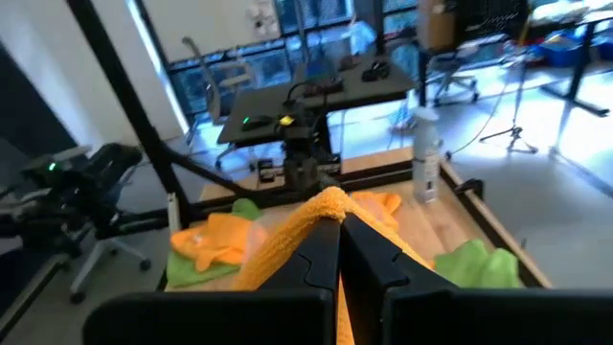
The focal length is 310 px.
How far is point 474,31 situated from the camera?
6.812 feet

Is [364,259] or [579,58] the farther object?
[579,58]

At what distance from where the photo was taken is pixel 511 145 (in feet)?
8.092

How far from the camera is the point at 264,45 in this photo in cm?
324.1

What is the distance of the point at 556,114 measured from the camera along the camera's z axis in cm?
270.1

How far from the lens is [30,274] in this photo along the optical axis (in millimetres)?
2114

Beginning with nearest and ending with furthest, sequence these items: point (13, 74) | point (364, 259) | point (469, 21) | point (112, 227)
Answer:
point (364, 259)
point (112, 227)
point (469, 21)
point (13, 74)

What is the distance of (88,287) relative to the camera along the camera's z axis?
1.989 metres

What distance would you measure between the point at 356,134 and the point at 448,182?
7.189 ft

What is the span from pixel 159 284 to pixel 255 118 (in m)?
0.751

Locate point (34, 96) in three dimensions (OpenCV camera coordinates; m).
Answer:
(-2.450, -0.683, 2.725)

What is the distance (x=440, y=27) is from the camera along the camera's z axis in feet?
6.952

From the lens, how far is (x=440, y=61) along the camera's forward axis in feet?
10.878

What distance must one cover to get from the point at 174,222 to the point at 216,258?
0.198 m

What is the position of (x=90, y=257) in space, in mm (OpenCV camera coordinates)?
(-1464, 554, 2046)

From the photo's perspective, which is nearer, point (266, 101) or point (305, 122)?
point (305, 122)

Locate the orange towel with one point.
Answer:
(326, 203)

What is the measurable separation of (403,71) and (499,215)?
1.211 metres
